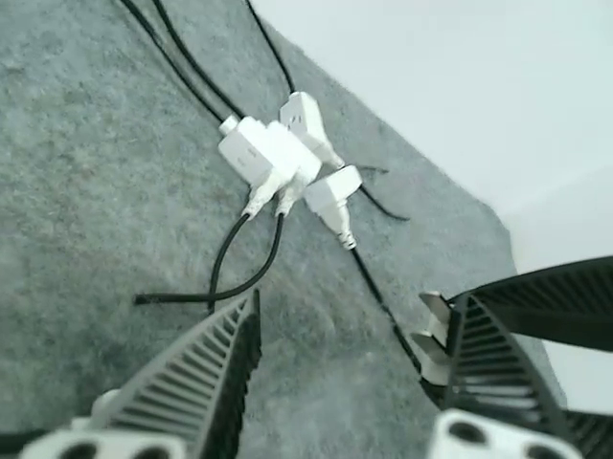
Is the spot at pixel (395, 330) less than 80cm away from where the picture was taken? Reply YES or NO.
YES
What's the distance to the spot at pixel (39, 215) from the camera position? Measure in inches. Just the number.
7
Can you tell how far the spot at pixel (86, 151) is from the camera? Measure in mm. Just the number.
213
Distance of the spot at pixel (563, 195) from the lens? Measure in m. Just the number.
0.70
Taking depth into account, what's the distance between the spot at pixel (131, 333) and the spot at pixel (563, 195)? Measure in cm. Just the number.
71
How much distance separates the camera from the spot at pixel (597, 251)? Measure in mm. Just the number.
648
